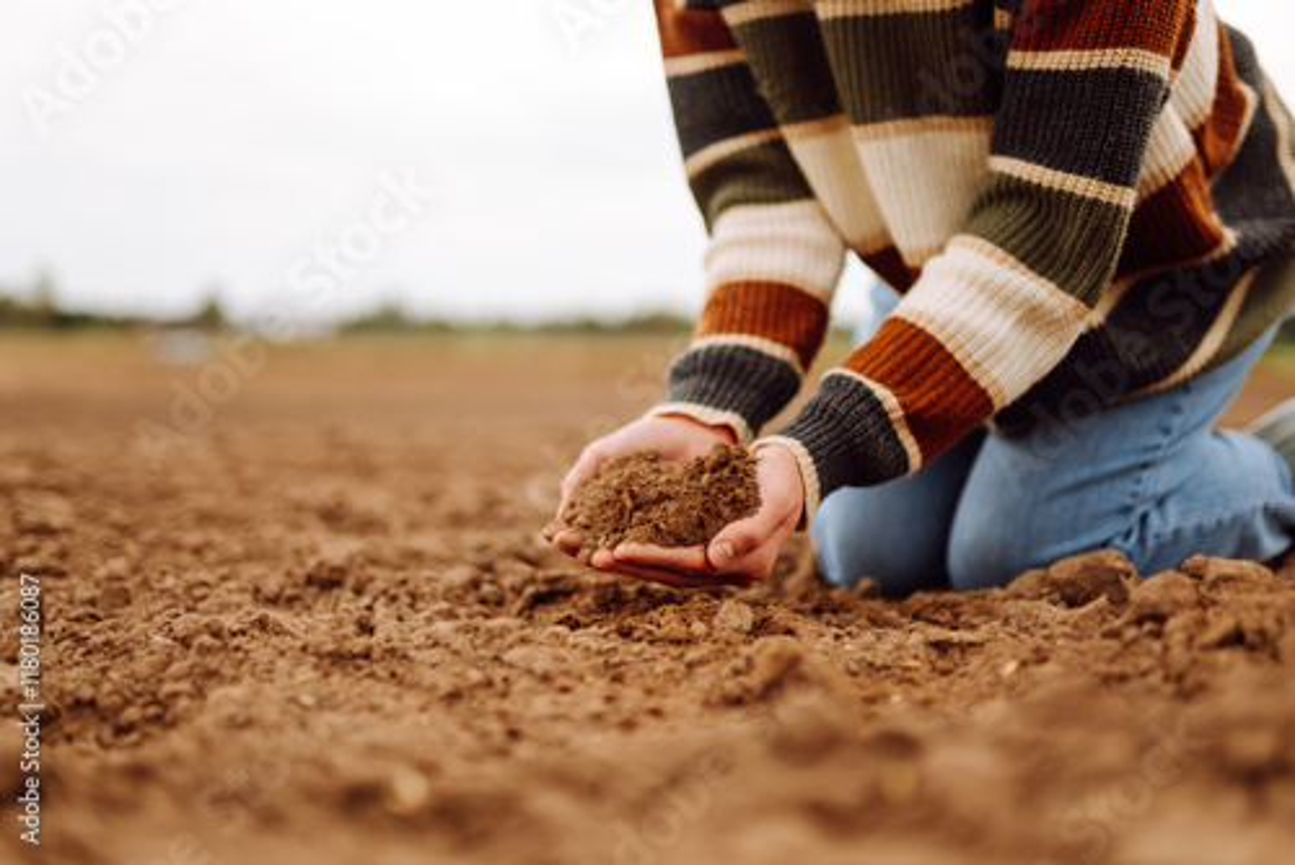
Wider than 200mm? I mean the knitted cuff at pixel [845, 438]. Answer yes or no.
No
